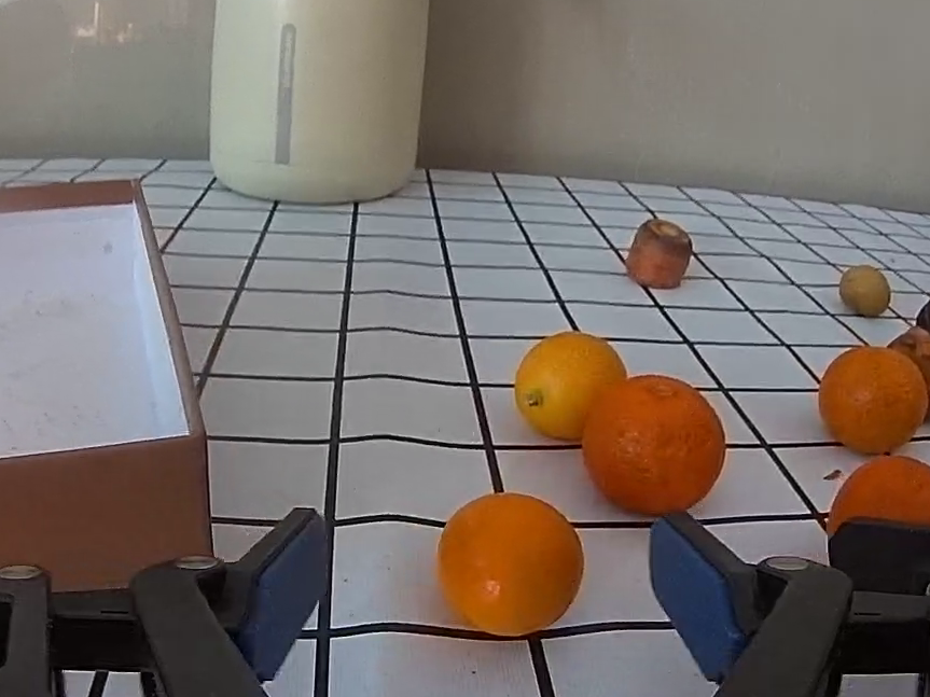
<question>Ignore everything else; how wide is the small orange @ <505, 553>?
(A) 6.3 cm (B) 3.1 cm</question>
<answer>(B)</answer>
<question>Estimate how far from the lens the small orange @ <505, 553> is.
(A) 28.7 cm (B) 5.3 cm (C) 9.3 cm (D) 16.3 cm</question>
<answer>(D)</answer>
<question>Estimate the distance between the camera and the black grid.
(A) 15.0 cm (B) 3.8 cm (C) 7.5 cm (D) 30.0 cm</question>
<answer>(D)</answer>
